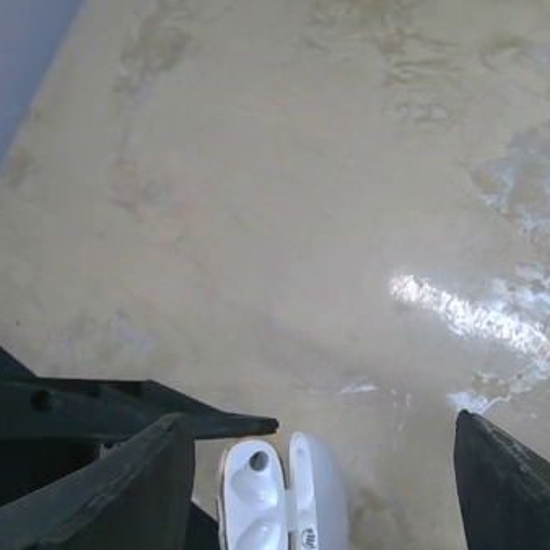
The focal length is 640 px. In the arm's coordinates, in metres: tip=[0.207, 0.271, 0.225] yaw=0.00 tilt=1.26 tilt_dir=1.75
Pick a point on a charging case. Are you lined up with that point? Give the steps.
Charging case: at (274, 515)
Where the gripper would land if lowered straight down: (533, 506)
Gap right in the picture: about -0.053 m
Gap up in the picture: about -0.013 m
Picture right, in the arm's axes = (cos(yaw), sin(yaw)) = (cos(0.00), sin(0.00)) = (1.000, 0.000)
Picture up, in the arm's axes = (-sin(yaw), cos(yaw)) = (0.000, 1.000)
Move = gap right * picture right + gap up * picture up = -0.053 * (1.000, 0.000) + (-0.013) * (0.000, 1.000) = (-0.053, -0.013) m
Target = tip + move = (0.207, 0.271) + (-0.053, -0.013) = (0.154, 0.258) m
Length of the move = sqrt((-0.053)^2 + (-0.013)^2) = 0.055 m
Lined up (within 0.02 m)? 0.055 >= 0.02, so no
